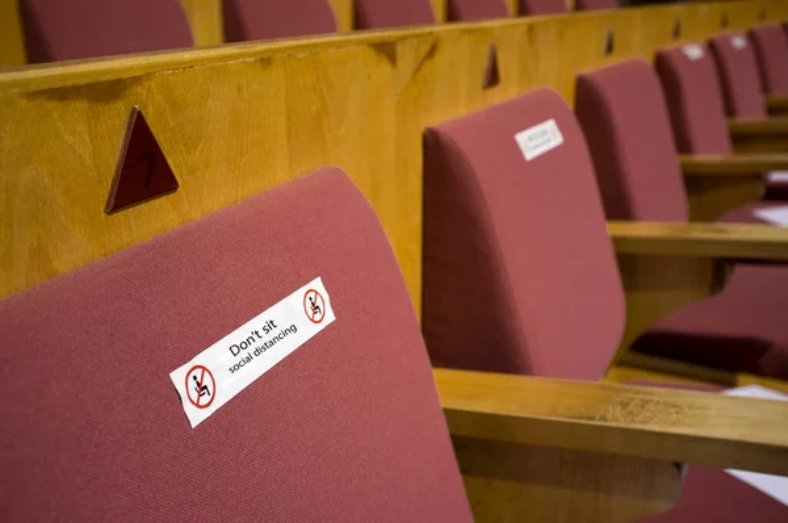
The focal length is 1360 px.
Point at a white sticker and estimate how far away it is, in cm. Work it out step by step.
Location: (251, 351)
Edges: (181, 402), (327, 295)
Size in the image = sqrt((327 - 181)^2 + (402 - 295)^2) = 181 px
Physical size: about 14.5 cm
Depth = focal length * physical size / size in the image = 1360 * 14.5 / 181 = 109.0 cm
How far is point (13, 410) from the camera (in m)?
0.927
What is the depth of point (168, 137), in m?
1.108
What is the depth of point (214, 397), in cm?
104.8
